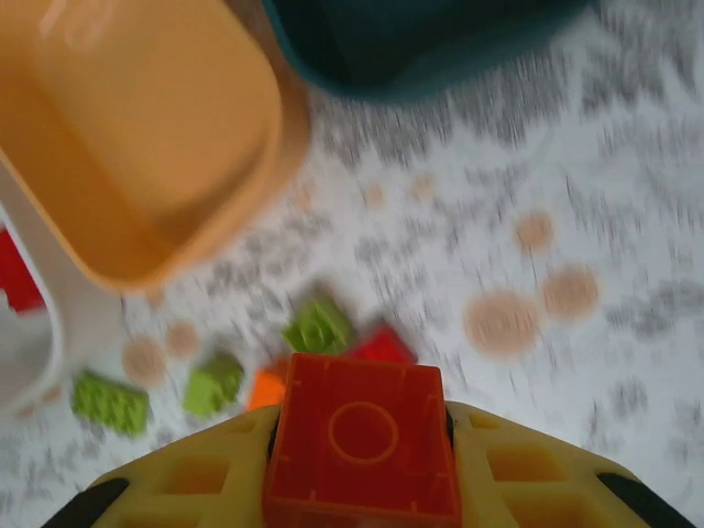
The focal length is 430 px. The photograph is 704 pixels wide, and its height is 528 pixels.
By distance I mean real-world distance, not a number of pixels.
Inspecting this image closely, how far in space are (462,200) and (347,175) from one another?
0.071m

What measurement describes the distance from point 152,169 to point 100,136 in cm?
5.1

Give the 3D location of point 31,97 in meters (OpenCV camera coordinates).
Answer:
(-0.229, -0.118, 0.300)

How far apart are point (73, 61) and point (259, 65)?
201 mm

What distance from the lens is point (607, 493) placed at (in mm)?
57

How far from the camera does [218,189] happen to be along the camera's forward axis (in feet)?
0.941

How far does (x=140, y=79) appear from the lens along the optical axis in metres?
0.296

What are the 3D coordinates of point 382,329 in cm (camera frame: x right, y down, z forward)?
(1.7, 4.1, 26.6)

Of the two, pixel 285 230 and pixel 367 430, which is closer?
pixel 367 430

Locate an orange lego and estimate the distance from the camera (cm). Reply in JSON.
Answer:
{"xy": [363, 439], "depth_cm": 7.5}

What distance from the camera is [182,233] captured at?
29.8 cm

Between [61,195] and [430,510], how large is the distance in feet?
0.959

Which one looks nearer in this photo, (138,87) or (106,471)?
(138,87)

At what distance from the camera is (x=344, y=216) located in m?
0.267

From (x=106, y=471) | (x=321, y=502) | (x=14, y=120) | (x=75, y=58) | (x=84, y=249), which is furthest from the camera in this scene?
(x=106, y=471)

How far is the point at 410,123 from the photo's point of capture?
0.249 m

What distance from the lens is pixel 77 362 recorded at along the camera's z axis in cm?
31.1

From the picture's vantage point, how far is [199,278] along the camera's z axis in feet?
0.993
